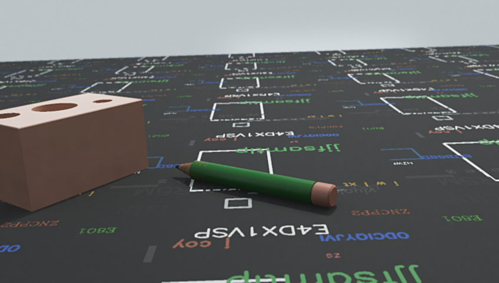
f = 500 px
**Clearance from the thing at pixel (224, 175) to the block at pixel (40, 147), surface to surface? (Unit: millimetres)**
~29 mm

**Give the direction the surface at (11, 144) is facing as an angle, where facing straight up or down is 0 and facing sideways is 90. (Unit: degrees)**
~90 degrees

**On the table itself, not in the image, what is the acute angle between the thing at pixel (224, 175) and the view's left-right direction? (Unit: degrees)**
~33 degrees

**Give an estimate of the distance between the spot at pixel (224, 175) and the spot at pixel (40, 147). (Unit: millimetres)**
~108 mm

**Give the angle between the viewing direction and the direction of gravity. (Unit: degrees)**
~74 degrees

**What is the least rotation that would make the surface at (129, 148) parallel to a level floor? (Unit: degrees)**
~90 degrees

